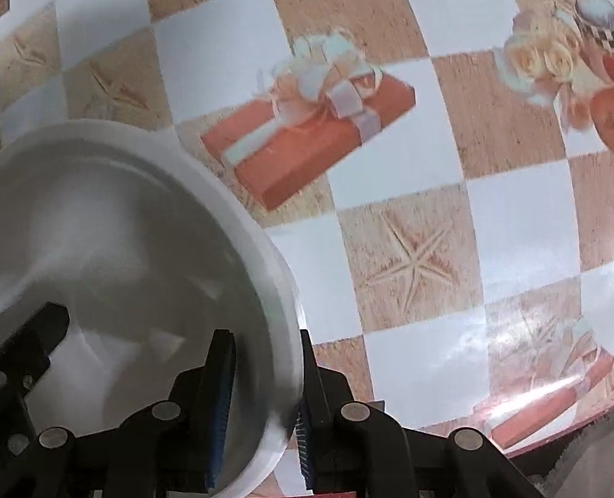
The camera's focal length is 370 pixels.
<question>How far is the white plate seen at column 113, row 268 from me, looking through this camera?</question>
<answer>Estimated at 0.132 m.</answer>
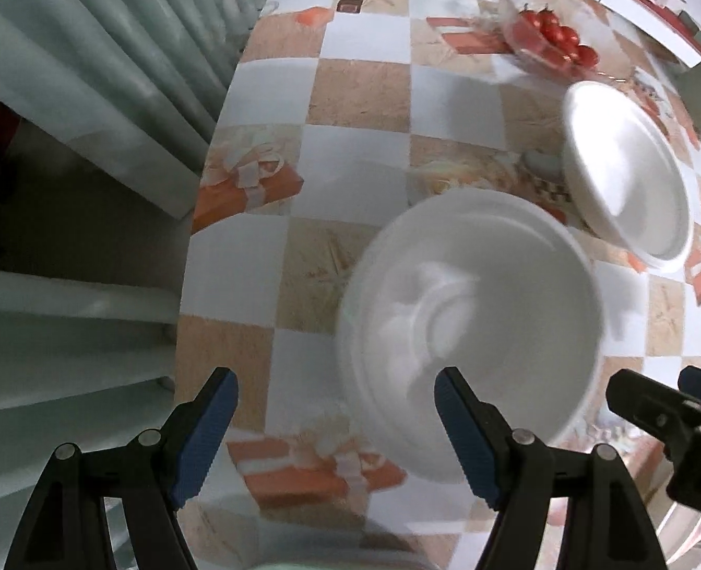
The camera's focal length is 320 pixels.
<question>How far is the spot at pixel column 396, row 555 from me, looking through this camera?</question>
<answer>Estimated at 0.153 m.</answer>
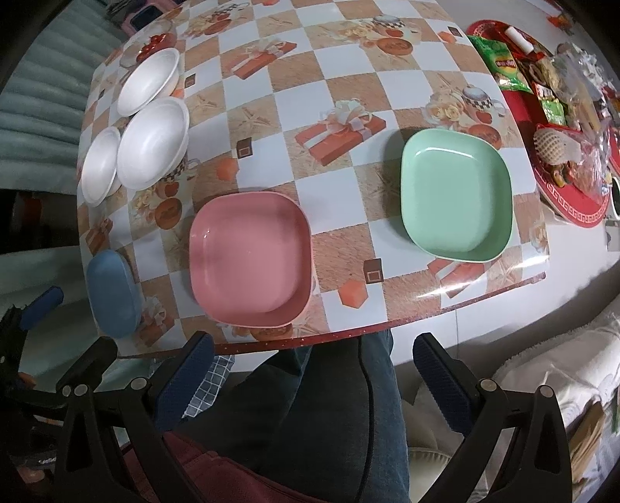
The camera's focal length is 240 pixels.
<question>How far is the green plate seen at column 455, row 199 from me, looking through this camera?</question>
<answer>Estimated at 0.247 m.</answer>
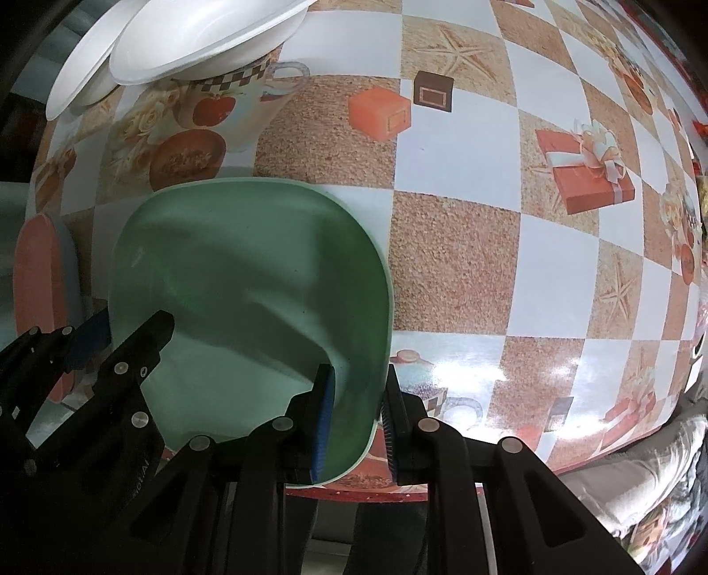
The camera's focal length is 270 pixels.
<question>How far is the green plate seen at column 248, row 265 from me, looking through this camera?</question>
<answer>Estimated at 0.123 m.</answer>
